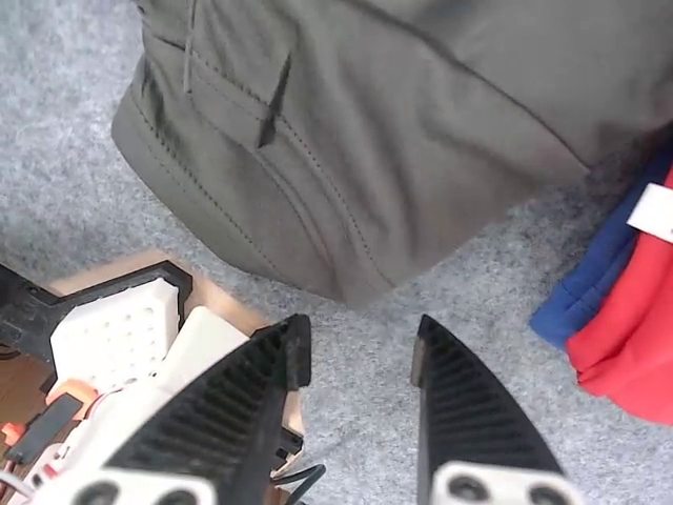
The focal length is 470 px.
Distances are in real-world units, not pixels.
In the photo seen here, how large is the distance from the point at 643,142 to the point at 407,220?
88 millimetres

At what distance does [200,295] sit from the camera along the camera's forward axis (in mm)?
216

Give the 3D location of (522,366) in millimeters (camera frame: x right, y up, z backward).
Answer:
(83, -54, -224)

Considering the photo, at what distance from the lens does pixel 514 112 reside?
0.164m

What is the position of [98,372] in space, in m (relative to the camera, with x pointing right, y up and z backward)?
(-0.111, -0.054, -0.213)

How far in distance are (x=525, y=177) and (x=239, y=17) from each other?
0.377 ft

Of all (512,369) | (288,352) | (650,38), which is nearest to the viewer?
(288,352)

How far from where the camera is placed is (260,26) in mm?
159

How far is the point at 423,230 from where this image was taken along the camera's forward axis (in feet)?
0.619

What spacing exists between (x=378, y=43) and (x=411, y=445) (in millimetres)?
197

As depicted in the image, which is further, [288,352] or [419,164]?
[419,164]

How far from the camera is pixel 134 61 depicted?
0.167 m

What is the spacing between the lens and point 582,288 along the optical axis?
0.606ft

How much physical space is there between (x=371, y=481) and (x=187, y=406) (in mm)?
206

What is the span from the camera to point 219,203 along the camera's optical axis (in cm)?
18.5

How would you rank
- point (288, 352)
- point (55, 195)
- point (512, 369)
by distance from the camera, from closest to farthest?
point (288, 352), point (55, 195), point (512, 369)

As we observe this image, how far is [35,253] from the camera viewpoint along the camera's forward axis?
207 mm

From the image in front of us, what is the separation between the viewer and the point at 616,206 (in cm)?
18.3

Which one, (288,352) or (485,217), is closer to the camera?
(288,352)

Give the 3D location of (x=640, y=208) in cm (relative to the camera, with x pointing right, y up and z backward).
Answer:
(9.2, 1.4, -14.9)

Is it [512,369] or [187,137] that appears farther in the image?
[512,369]

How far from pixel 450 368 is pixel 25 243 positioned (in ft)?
0.627

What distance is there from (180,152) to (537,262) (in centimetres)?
14.9
